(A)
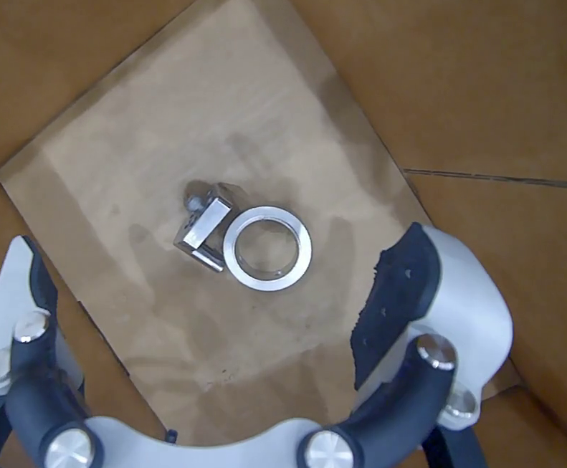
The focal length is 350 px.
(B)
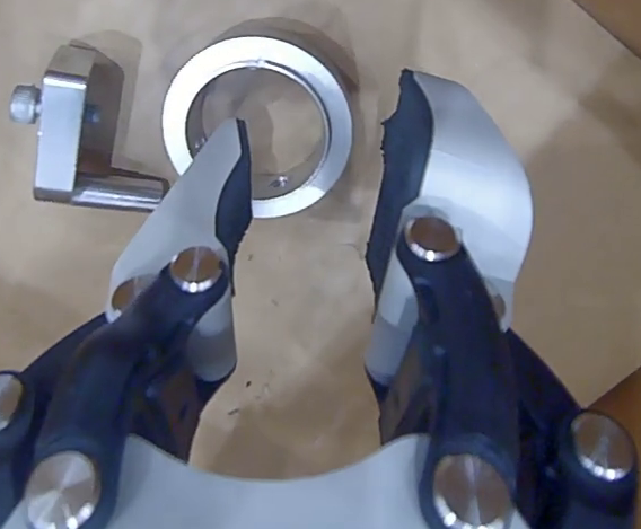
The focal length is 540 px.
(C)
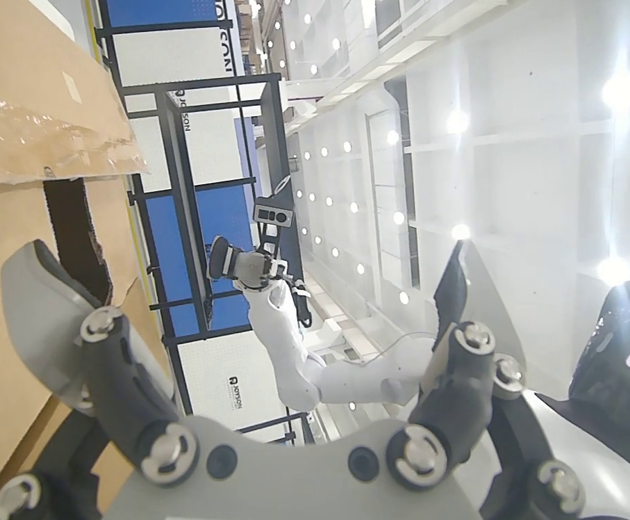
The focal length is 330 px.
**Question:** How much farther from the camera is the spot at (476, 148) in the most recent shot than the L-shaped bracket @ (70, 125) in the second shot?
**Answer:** 464.1 cm

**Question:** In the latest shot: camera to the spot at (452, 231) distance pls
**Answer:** ~534.0 cm

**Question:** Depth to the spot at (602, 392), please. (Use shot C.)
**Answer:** ~48.8 cm

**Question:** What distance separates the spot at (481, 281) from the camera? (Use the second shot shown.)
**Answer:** ~8.6 cm

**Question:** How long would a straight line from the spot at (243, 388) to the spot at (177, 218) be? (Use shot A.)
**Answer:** ~12.0 cm

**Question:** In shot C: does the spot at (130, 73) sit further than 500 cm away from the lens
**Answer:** no

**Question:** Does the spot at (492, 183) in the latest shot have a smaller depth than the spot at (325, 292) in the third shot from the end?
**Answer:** no

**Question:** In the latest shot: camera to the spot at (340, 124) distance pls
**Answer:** ~655.1 cm

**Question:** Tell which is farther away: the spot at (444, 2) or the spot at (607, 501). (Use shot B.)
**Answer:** the spot at (444, 2)

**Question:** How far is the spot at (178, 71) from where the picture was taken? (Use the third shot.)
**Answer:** ~268.0 cm

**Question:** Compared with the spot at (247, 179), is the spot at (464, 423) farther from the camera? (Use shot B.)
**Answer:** no

